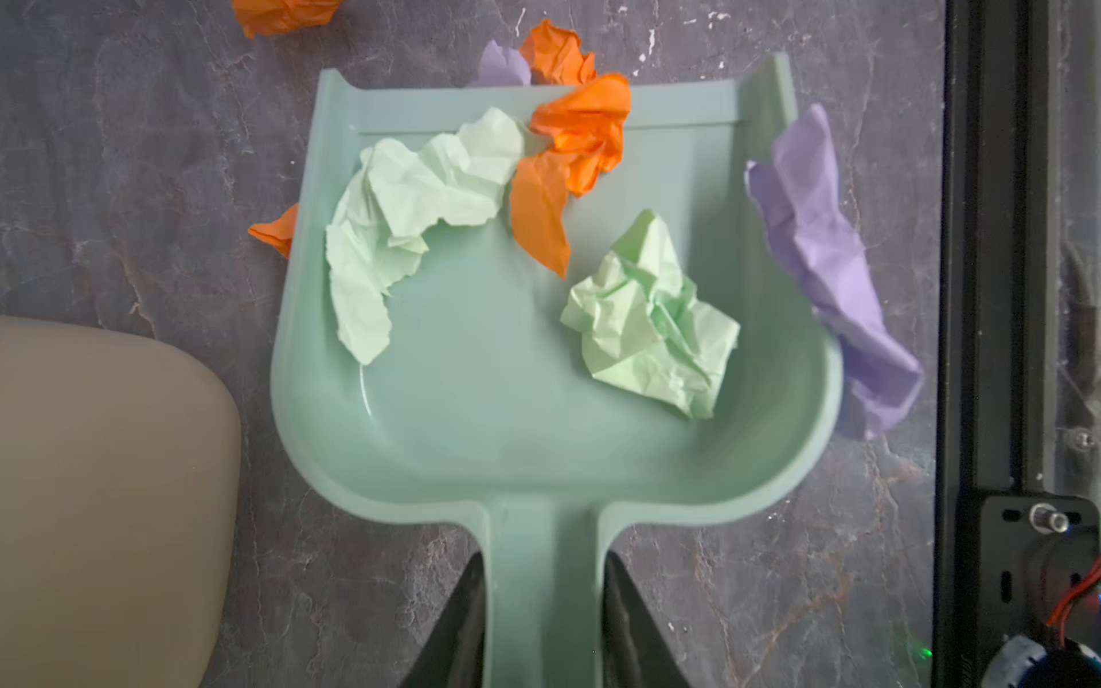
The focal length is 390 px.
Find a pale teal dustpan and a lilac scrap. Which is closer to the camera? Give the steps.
Pale teal dustpan: pixel (476, 405), depth ≈ 12.1 cm
Lilac scrap: pixel (827, 268), depth ≈ 9.0 cm
Comparison: 9.0 < 12.1
Closer to the camera: lilac scrap
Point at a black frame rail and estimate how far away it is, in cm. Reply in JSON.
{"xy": [1001, 298], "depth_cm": 21.9}
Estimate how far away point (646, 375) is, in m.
0.111
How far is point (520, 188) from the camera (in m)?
0.117
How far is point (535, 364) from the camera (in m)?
0.121
